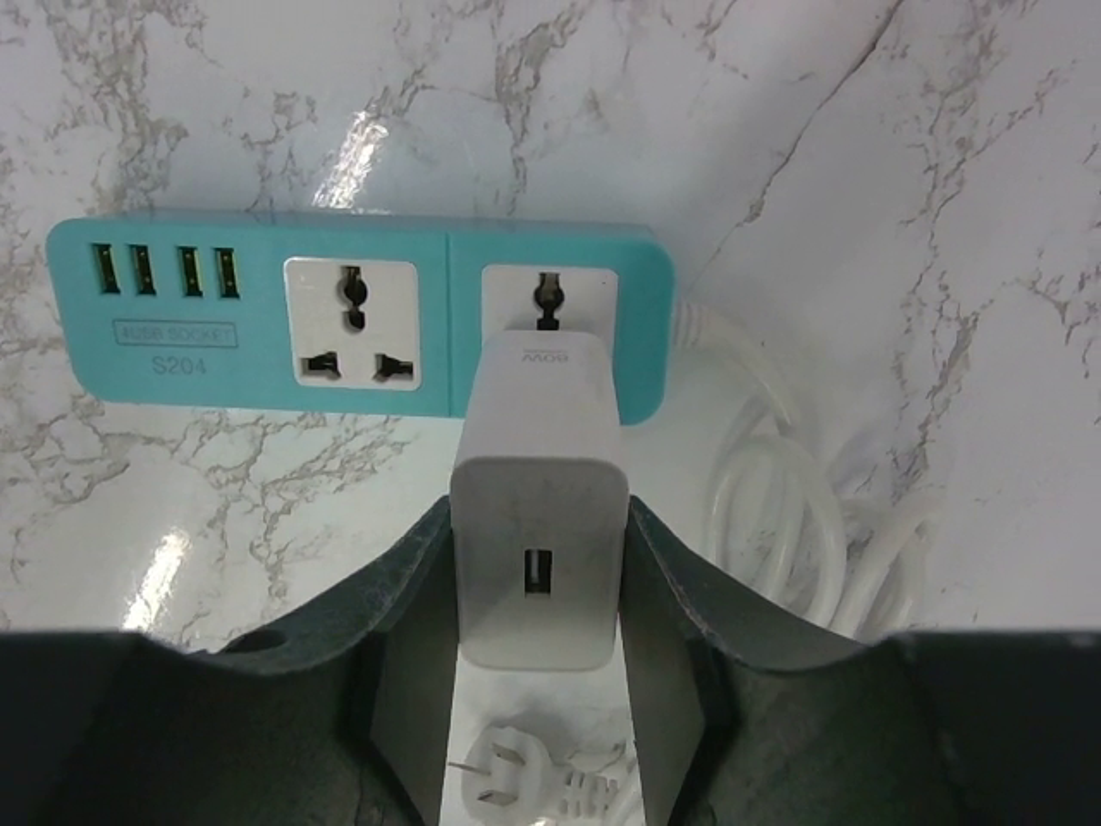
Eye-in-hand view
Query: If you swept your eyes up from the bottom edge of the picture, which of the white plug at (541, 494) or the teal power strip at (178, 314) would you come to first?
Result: the white plug
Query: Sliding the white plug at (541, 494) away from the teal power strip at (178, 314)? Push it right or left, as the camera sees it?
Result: right
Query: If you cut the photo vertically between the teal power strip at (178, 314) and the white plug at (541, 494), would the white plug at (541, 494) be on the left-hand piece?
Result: no
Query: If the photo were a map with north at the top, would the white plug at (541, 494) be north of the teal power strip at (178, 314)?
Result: no
